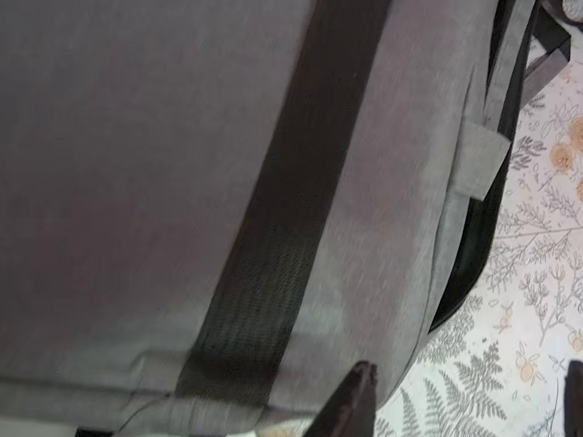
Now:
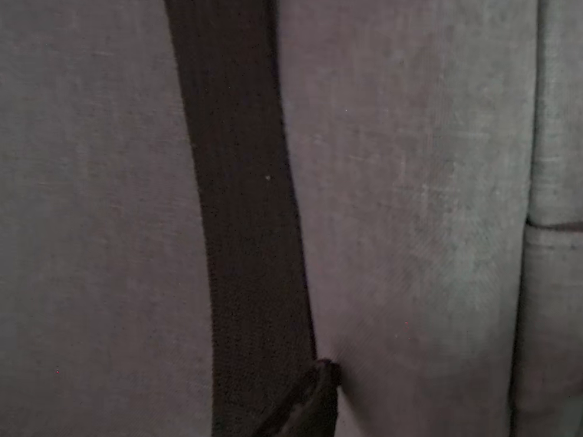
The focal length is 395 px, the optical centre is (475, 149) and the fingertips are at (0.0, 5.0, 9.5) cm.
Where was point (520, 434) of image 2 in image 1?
[448, 206]
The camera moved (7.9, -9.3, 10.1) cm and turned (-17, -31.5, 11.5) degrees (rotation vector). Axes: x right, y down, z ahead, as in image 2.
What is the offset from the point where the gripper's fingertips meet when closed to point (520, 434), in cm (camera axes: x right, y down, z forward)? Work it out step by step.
In image 1: (448, 206)
Lens distortion: small
Corrected for the turn = (448, 206) rotated by (17, 31.5, -11.5) degrees = (683, 65)
Disparity in y = 65 - 434 = -369 px
Pixels from centre = 65 - 149 = -84 px
Depth = (focal length × move down - pixels from centre × move ahead) / disparity = (395 × (-9.3) - (-84) × 10.1) / (-369) = (-3673.5 - (-848.4)) / (-369) = -2825.1 / (-369) = 7.7 cm
Right of the camera ≈ 0.9 cm
Down from the camera ≈ 5.2 cm
From the fingertips = (right, down, depth) - fingertips = (0.9, 5.2, 7.7) - (0.0, 5.0, 9.5) = (0.9, 0.2, -1.8) cm
Would the fingertips close on that exact spot? yes
